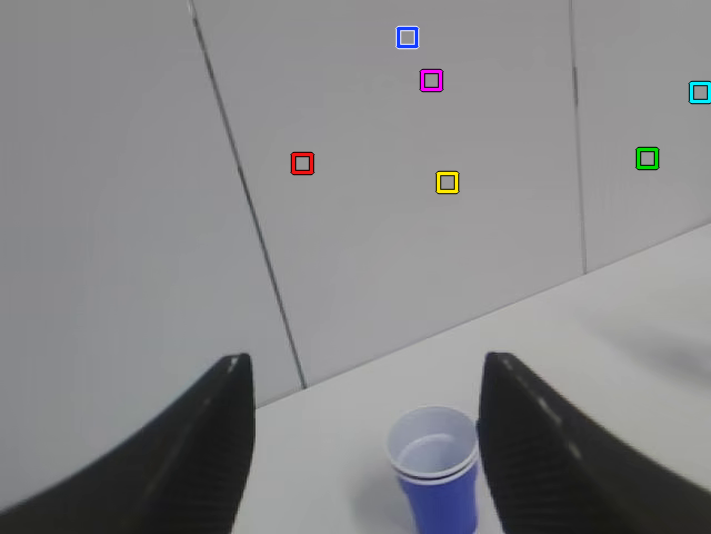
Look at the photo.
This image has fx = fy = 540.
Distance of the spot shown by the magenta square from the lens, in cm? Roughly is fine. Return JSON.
{"answer_cm": 58}
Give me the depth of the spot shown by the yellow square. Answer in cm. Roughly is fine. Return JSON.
{"answer_cm": 63}
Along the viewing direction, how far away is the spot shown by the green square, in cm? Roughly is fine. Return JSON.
{"answer_cm": 71}
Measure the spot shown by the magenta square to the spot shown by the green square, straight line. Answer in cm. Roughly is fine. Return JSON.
{"answer_cm": 33}
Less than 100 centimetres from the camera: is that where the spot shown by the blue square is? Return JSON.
{"answer": true}
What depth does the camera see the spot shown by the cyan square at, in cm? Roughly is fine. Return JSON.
{"answer_cm": 70}
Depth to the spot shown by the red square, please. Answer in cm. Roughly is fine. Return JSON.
{"answer_cm": 57}
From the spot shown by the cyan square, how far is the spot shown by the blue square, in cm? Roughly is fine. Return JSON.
{"answer_cm": 41}
